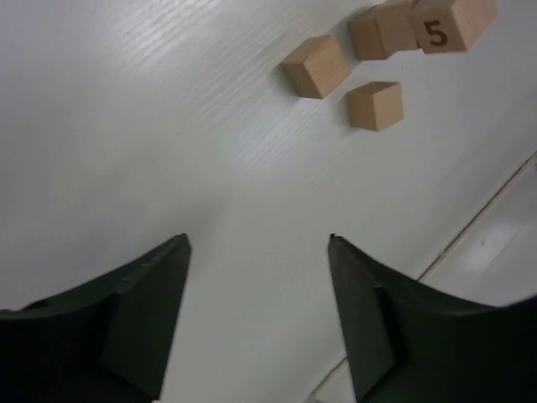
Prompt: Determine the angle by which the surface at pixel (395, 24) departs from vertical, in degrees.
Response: 3 deg

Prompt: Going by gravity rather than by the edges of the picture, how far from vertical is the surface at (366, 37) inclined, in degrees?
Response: 1 deg

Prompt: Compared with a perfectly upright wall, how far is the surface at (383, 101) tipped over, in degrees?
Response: 89 deg

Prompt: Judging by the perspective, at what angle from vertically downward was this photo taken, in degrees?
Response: 33 deg

